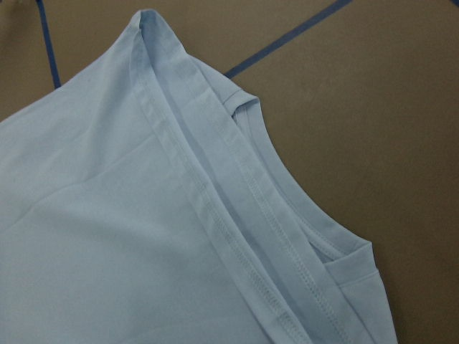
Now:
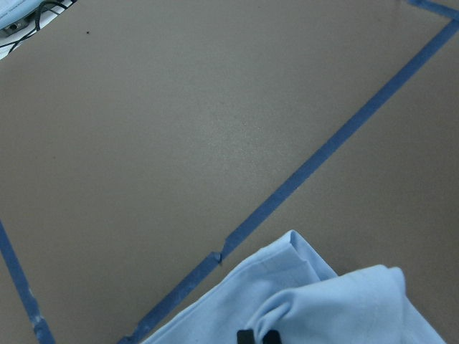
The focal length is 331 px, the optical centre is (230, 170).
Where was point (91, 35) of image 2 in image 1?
out of view
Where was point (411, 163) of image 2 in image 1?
[311, 70]
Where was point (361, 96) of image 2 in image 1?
[304, 15]
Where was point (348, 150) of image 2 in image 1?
[277, 54]
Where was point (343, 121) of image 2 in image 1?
[283, 33]
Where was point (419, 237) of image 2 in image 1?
[291, 119]
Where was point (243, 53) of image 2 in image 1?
out of view
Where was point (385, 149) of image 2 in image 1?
[300, 58]
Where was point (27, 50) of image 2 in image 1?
out of view
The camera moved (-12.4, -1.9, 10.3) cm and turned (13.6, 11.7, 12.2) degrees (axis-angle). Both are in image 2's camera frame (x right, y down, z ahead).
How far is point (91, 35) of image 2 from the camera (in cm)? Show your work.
Same point in image 1: out of view, so can't triangulate
Depth ≈ 39.8 cm
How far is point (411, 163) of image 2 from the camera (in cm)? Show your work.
Same point in image 1: (311, 70)
Lens distortion: small
With the camera's turn undone = (311, 70) rotated by (-13.6, -11.7, -12.2) degrees = (227, 146)
Parallax in x = 227 − 411 = -184 px
Pixels from centre = 227 − 230 = -3 px
Depth = (focal length × move right − pixels from centre × move ahead) ÷ parallax = (331 × (-12.4) − (-3) × 10.3) ÷ (-184) = (-4104.4 − (-30.9)) ÷ (-184) = -4073.5 ÷ (-184) = 22.1 cm
